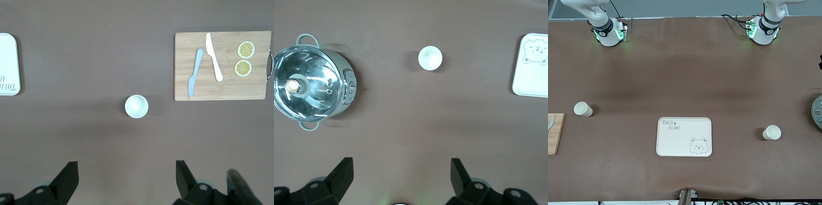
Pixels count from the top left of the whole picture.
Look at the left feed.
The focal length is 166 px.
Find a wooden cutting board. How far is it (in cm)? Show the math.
Pixel: (226, 89)
Edges: (222, 31), (223, 100)
Size in the image = sqrt((223 - 222)^2 + (100 - 31)^2) = 69 px
True size ≈ 24.3 cm
Distance = focal length * true size / size in the image = 166 * 24.3 / 69 = 58.5 cm
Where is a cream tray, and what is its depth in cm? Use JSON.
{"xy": [7, 60], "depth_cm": 59.5}
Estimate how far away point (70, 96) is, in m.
0.619
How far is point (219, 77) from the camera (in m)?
0.597
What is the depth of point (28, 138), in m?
0.641
